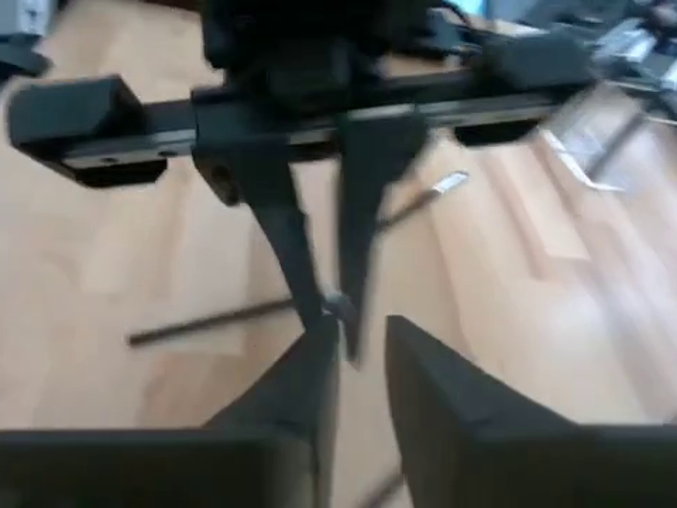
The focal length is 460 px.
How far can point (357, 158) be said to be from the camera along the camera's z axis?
147 mm

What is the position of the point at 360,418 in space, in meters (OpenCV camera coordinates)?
(0.011, 0.087, 0.242)

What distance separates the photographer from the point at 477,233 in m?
0.365

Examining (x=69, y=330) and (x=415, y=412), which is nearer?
(x=415, y=412)

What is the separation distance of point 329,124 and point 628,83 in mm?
437

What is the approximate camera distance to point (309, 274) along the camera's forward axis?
0.494 feet

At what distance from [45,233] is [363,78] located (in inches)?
8.78

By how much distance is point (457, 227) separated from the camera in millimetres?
363

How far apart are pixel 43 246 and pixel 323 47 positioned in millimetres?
215

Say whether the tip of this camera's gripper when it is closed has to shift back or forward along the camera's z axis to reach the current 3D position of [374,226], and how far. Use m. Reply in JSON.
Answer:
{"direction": "forward", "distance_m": 0.040}

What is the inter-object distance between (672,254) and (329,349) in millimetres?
444

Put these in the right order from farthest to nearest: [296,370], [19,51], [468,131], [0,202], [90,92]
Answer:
[19,51]
[0,202]
[468,131]
[90,92]
[296,370]

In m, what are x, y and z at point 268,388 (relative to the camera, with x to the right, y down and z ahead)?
(-0.010, 0.020, 0.068)

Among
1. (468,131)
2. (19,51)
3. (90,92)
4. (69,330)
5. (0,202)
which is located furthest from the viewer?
(19,51)

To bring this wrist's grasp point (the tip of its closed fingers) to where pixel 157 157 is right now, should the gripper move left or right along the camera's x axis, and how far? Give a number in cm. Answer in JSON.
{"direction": "left", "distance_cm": 6.9}

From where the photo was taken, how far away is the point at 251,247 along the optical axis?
29.9cm

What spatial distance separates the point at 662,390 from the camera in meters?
0.308

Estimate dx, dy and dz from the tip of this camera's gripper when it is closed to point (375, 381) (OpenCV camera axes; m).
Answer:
(0.015, 0.053, 0.149)

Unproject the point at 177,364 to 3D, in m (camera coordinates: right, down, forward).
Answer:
(-0.085, 0.058, 0.235)

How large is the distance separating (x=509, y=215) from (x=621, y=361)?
0.455 ft

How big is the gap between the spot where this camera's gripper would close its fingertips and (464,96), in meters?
0.093

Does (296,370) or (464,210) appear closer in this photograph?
(296,370)

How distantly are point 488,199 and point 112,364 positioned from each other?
31.5 centimetres

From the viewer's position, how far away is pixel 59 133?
0.143 metres

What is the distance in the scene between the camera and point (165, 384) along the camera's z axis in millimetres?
227

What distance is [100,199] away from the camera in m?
0.294

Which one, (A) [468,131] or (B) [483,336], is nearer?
(A) [468,131]
